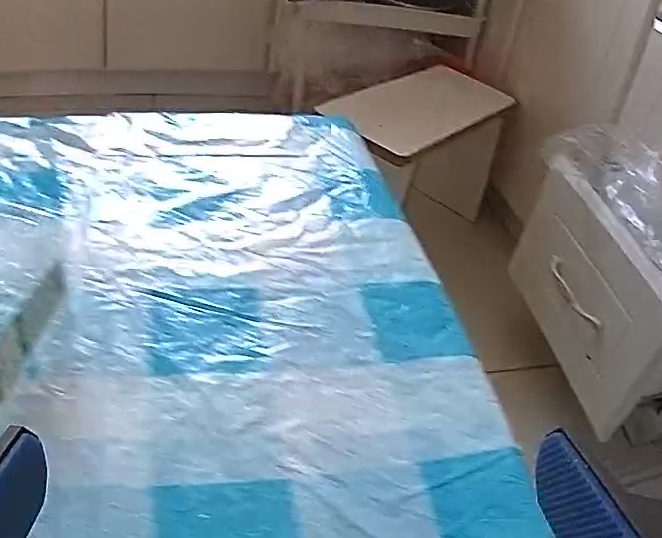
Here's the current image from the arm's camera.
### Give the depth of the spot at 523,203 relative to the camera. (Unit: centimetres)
It's 104.6 cm away.

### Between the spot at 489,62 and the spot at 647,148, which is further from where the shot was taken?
I think the spot at 489,62.

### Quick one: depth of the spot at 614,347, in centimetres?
Maybe 69.2 cm.

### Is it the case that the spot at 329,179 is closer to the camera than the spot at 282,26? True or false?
true

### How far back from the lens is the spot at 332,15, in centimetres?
I'd estimate 105.0 cm.

